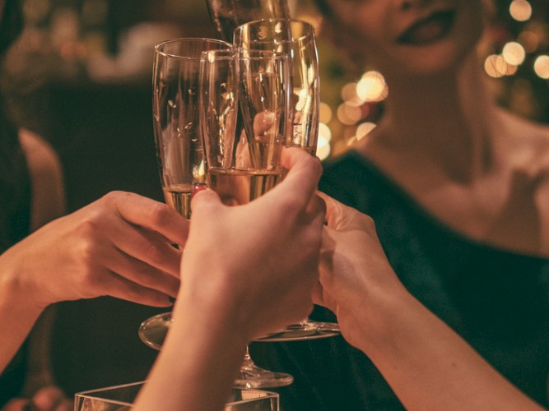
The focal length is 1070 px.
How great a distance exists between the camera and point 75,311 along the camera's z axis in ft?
5.07

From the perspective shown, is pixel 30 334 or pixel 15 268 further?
pixel 30 334

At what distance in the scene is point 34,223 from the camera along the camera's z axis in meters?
1.43

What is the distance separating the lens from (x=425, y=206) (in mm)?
1609

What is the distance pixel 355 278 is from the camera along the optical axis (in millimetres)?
948

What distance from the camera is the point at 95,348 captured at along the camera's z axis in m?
1.48

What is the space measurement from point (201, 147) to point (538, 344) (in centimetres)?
87

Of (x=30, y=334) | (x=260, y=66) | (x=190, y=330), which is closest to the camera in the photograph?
(x=190, y=330)

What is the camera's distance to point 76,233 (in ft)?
3.10

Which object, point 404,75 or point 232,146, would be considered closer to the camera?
point 232,146

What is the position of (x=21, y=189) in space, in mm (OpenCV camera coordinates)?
(-334, -21, 1428)

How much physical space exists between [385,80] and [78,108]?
0.62 metres

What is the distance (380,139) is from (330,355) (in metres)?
0.42

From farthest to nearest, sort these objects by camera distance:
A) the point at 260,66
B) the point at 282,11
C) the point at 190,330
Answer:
1. the point at 282,11
2. the point at 260,66
3. the point at 190,330

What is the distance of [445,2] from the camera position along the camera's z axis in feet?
5.00

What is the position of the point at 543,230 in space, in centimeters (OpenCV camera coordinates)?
(41, 4, 162)

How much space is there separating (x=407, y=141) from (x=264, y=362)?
47cm

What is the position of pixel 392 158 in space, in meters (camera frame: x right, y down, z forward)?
(0.18, -0.07, 1.61)

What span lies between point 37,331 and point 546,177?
786 mm

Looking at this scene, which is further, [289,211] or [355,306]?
[355,306]

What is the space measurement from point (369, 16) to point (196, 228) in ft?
3.07

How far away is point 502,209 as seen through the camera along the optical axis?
163cm

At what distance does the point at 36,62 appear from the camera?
1.86m
